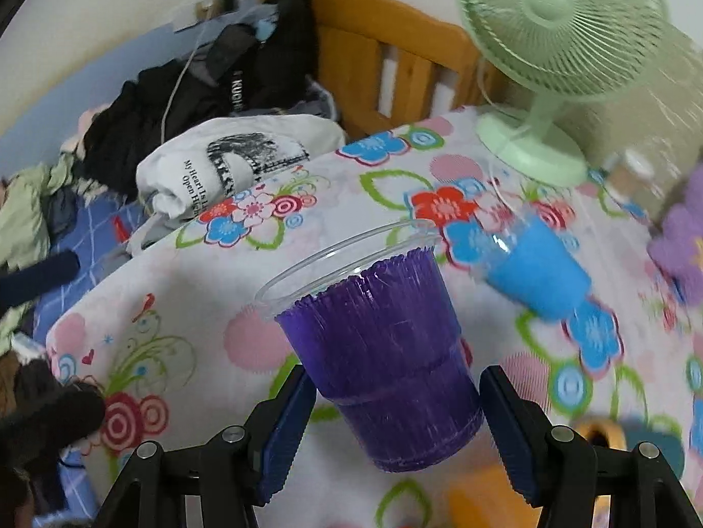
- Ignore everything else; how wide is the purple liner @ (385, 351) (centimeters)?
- About 4.9 centimeters, judging by the image.
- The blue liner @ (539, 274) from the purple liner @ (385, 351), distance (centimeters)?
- Roughly 16.8 centimeters.
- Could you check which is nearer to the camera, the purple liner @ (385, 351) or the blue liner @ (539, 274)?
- The purple liner.
